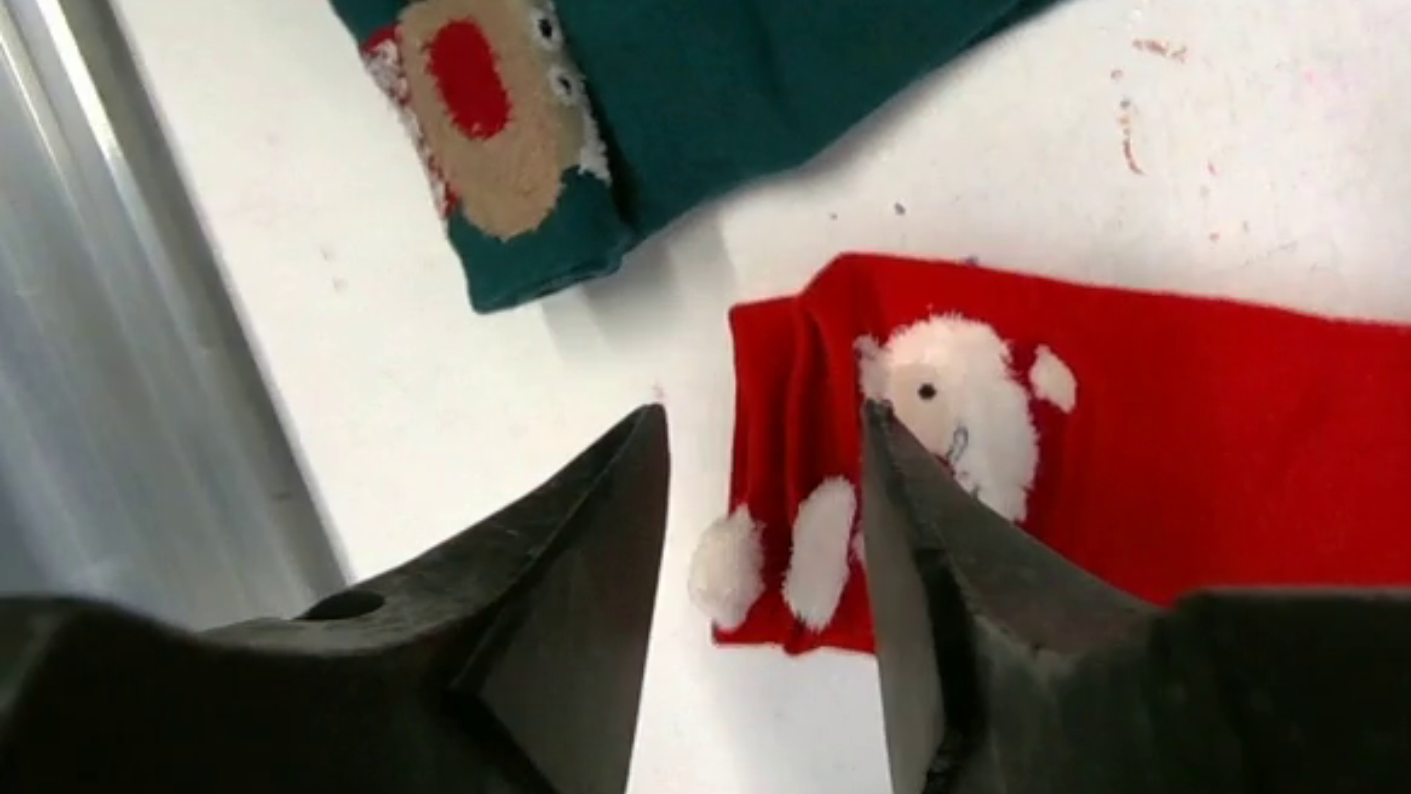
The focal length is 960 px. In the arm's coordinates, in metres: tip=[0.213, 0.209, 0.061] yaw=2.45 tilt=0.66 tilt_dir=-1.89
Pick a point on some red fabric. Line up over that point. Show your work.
Red fabric: pixel (1245, 444)
Going straight down, the gripper lands at: (818, 362)
Offset right in the image ≈ 0.078 m
Offset up in the image ≈ -0.012 m
Image right, in the arm's axes = (cos(yaw), sin(yaw)) = (cos(2.45), sin(2.45)) = (-0.770, 0.638)
Image up, in the arm's axes = (-sin(yaw), cos(yaw)) = (-0.638, -0.770)
Move = offset right * image right + offset up * image up = 0.078 * (-0.770, 0.638) + (-0.012) * (-0.638, -0.770) = (-0.052, 0.059) m
New position = tip + move = (0.213, 0.209) + (-0.052, 0.059) = (0.161, 0.268) m
Distance to move = sqrt((-0.052)^2 + 0.059^2) = 0.079 m
Lined up before the move (within 0.02 m)? 0.079 >= 0.02, so no
